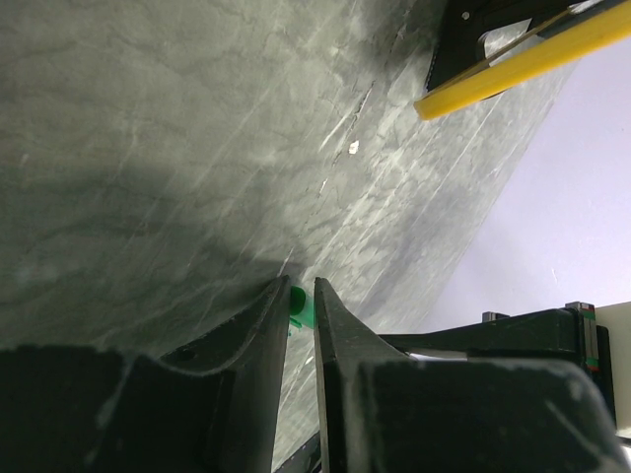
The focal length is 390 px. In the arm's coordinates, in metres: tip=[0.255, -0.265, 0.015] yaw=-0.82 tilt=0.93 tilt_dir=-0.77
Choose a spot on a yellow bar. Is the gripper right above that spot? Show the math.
Yellow bar: at (607, 27)
Where the gripper would land: (286, 276)
Offset right in the image ≈ 0.026 m
Offset up in the image ≈ 0.098 m
Image right, in the arm's axes = (cos(yaw), sin(yaw)) = (cos(-0.82), sin(-0.82)) = (0.682, -0.731)
Image up, in the arm's axes = (-sin(yaw), cos(yaw)) = (0.731, 0.682)
Move = offset right · image right + offset up · image up = 0.026 · (0.682, -0.731) + 0.098 · (0.731, 0.682) = (0.089, 0.048) m
New position = tip + move = (0.255, -0.265) + (0.089, 0.048) = (0.344, -0.217) m
Length of the move = √(0.089² + 0.048²) = 0.101 m
Lined up (within 0.02 m)? 0.101 ≥ 0.02, so no
